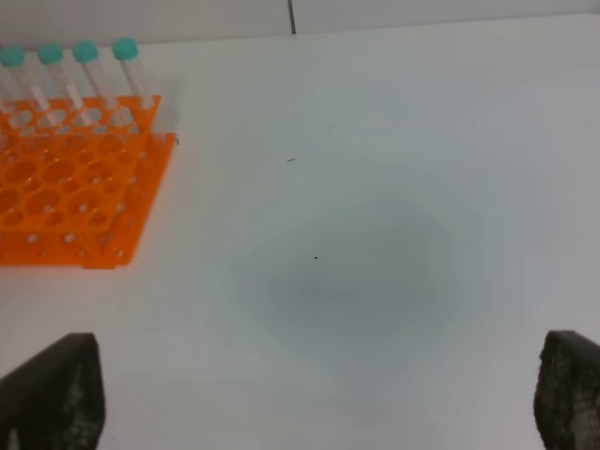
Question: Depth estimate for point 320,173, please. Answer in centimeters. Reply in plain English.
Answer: The estimated depth of point 320,173 from the camera is 54 centimetres.

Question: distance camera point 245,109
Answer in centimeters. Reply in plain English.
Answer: Point 245,109 lies at roughly 62 centimetres from the camera.

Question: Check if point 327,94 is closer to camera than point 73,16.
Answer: Yes.

